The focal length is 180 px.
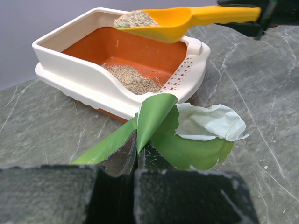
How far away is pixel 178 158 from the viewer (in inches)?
6.62

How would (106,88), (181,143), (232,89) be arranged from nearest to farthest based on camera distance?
(181,143), (106,88), (232,89)

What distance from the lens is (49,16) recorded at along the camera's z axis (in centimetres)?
53.6

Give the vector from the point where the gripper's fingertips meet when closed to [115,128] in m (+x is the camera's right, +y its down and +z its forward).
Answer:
(-0.074, 0.020, 0.298)

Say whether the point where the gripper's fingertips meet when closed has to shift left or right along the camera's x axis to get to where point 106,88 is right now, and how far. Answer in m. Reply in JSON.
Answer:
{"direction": "left", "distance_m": 0.076}

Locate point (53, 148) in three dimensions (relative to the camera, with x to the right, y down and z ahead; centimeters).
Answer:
(-22.5, 8.4, 42.8)

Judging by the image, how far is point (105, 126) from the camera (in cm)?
45.6

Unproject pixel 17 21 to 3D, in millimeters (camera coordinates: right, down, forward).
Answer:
(-372, -261, 512)

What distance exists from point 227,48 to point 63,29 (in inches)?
20.25

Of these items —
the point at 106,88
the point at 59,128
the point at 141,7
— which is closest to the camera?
the point at 106,88

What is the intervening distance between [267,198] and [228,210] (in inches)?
14.60

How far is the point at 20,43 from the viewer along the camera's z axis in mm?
549

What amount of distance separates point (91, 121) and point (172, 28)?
1.007 feet

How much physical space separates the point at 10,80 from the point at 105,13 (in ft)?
1.253

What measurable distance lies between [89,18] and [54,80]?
0.223 meters

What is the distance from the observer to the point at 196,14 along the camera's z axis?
276mm

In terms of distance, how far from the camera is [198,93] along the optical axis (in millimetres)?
499

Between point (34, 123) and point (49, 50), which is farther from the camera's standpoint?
point (34, 123)

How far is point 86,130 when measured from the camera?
45.3 cm

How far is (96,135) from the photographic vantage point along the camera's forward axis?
1.444 feet

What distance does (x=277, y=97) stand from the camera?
0.460 meters

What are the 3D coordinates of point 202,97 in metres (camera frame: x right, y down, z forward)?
(0.144, -0.042, 0.487)

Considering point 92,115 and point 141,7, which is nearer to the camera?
point 92,115

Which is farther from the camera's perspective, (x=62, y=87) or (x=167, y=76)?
(x=167, y=76)

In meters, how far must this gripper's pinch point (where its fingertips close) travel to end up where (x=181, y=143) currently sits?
0.043

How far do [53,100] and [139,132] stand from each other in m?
0.506

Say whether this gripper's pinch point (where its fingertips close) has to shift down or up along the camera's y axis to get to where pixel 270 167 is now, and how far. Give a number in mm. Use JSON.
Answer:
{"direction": "down", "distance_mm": 88}
